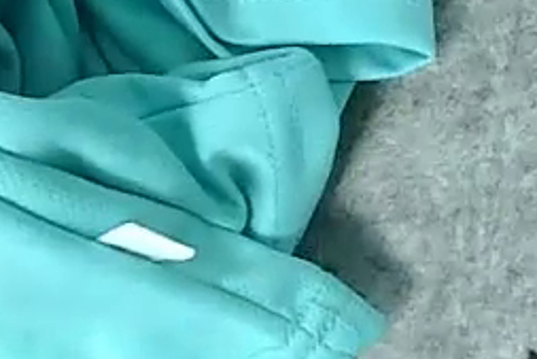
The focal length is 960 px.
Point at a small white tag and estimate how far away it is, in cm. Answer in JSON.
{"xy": [128, 236], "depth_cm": 18.0}
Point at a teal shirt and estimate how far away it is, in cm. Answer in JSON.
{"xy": [39, 24], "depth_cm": 19.7}
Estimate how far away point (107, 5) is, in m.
0.204
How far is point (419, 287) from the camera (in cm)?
23.0
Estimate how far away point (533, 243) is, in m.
0.224
